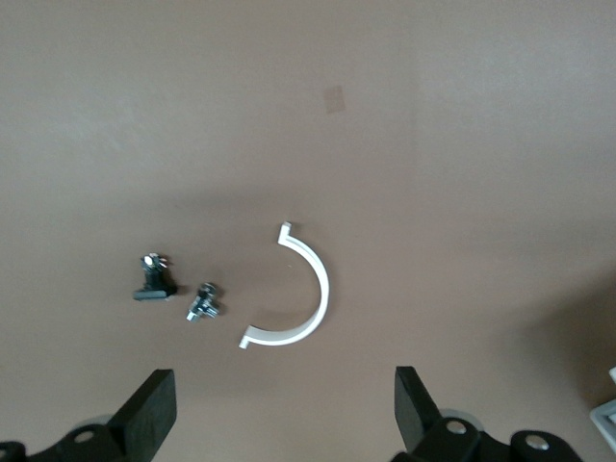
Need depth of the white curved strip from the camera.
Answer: 0.541m
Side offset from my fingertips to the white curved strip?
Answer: 0.068m left
